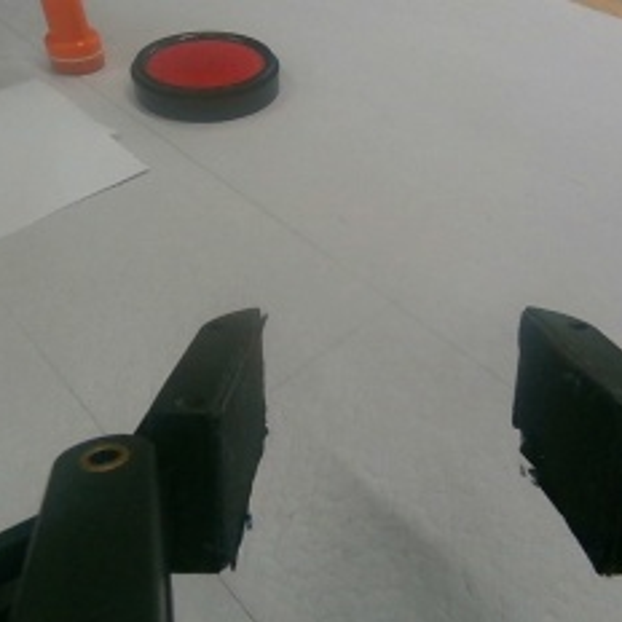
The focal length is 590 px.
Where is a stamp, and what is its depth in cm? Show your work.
Position in the image: (68, 33)
Opposite edges: (48, 39), (98, 33)
Size in the image = √((98 − 48)² + (39 − 33)²) = 50 px
Physical size ≈ 2.3 cm
Distance = focal length × physical size / size in the image = 590 × 2.3 / 50 = 27.1 cm
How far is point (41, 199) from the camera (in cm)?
21.7
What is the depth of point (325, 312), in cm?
18.4
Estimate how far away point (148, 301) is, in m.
0.184
